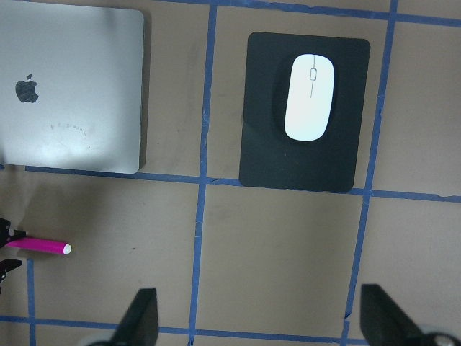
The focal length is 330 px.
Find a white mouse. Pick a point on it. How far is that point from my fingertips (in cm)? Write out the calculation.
Where the fingertips would meet: pixel (257, 296), depth ≈ 16.0 cm
White mouse: pixel (312, 71), depth ≈ 43.4 cm
Forward = object depth - fingertip depth = 43.4 - 16.0 = 27.4 cm
Right of the fingertips ≈ 9.1 cm
Down from the fingertips ≈ -18.9 cm
Straight-line distance = √(forward² + right² + down²) = √(27.4² + 9.1² + (-18.9)²) = 34.5 cm
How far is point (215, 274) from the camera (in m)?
0.501
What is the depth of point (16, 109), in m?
0.447
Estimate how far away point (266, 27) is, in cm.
44.2
